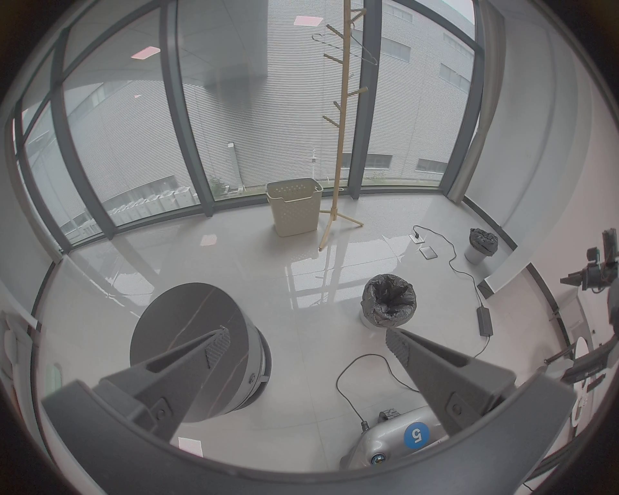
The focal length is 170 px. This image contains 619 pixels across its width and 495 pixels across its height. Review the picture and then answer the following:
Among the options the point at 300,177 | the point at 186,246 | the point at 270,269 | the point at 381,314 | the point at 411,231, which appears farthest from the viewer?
the point at 300,177

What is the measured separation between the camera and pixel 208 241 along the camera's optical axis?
4.119 ft

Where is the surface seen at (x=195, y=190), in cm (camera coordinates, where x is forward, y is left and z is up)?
(125.3, 99.0, 50.3)

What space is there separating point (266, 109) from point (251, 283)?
132.6cm

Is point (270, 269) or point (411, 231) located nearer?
point (270, 269)

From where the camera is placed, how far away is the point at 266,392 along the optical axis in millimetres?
603

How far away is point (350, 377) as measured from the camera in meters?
0.651

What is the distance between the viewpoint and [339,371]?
0.674 metres

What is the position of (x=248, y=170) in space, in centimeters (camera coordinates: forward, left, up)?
(140.9, 56.0, 71.3)

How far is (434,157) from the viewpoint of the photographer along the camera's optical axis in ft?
5.266

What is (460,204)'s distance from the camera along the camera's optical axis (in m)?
1.783

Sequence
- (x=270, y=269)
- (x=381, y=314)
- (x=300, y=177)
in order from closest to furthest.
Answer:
(x=381, y=314) < (x=270, y=269) < (x=300, y=177)

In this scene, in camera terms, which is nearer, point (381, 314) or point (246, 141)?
point (381, 314)

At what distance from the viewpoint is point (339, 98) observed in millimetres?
1097

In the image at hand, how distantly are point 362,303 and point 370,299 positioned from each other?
0.058 meters

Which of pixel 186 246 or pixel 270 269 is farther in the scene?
pixel 186 246

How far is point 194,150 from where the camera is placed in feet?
3.606

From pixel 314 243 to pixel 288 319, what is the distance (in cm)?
59.3

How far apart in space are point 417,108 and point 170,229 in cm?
275.1

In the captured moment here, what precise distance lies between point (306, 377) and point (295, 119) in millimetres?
1749

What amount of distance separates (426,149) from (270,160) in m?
1.756

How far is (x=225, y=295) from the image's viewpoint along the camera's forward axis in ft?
1.833

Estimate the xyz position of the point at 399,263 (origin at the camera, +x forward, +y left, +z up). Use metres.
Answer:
(1.113, -0.656, -0.114)
